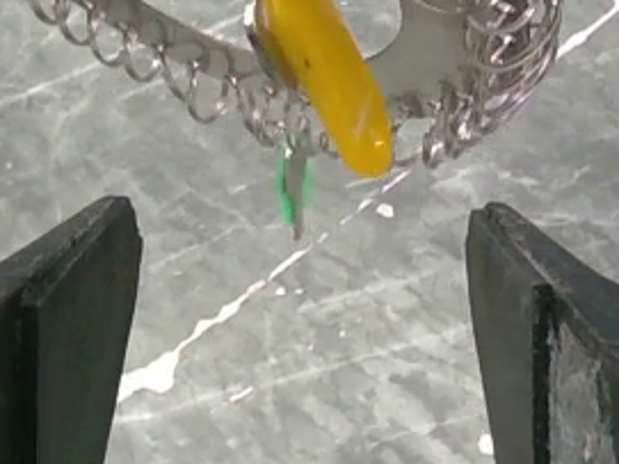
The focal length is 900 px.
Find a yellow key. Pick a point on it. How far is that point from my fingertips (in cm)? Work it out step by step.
Where the fingertips would meet: at (318, 209), depth ≈ 14.9 cm
Yellow key: at (302, 28), depth ≈ 14.9 cm
Forward = object depth − fingertip depth = 14.9 − 14.9 = 0.0 cm
Right of the fingertips ≈ -0.3 cm
Down from the fingertips ≈ -3.0 cm
Total distance = √(forward² + right² + down²) = √(0.0² + (-0.3)² + (-3.0)²) = 3.0 cm
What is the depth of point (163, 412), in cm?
38.7
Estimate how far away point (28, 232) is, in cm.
45.3
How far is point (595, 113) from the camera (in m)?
0.417
